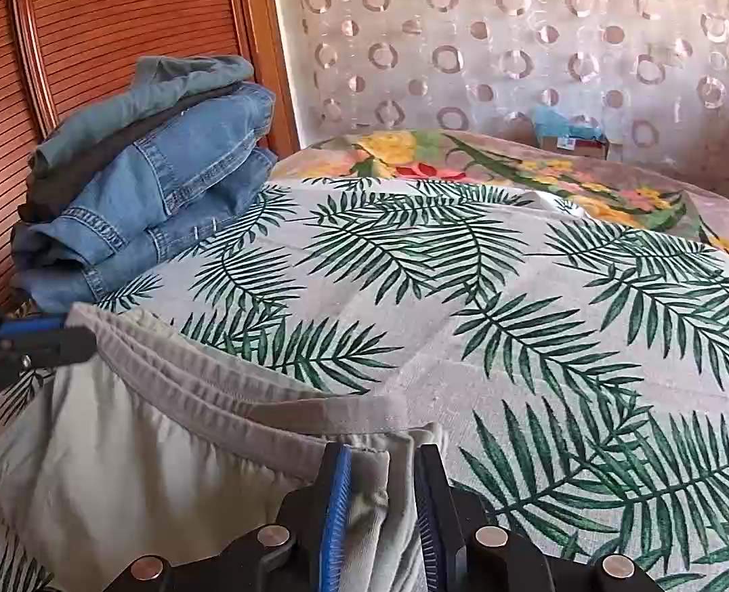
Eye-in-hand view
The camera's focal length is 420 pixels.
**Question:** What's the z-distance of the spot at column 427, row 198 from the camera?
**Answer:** 0.378 m

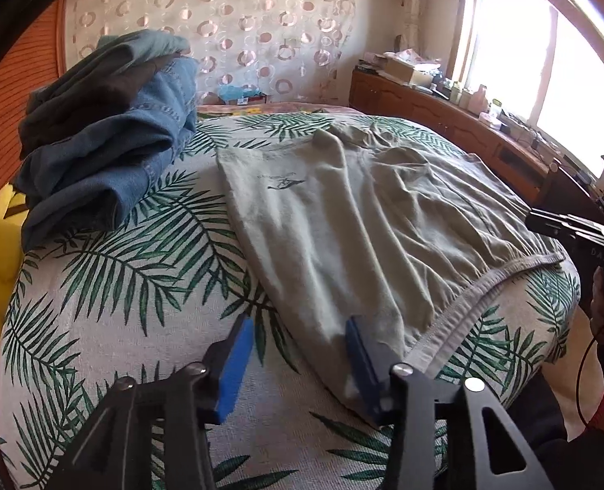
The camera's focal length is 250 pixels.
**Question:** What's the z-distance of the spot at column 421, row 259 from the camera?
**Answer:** 0.169 m

